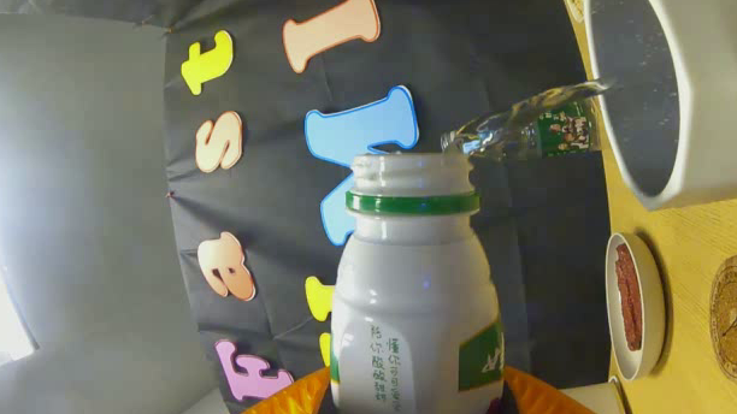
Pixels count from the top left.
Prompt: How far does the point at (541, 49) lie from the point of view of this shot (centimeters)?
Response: Roughly 68.8cm

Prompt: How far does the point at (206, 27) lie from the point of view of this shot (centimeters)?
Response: Roughly 111.8cm

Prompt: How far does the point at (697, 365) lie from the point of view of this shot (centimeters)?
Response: Roughly 19.6cm

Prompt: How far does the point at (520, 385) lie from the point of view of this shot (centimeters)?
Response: Roughly 10.6cm

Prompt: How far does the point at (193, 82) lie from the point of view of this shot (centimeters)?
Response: Roughly 118.4cm

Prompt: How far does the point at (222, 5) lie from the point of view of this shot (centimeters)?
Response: Roughly 103.7cm

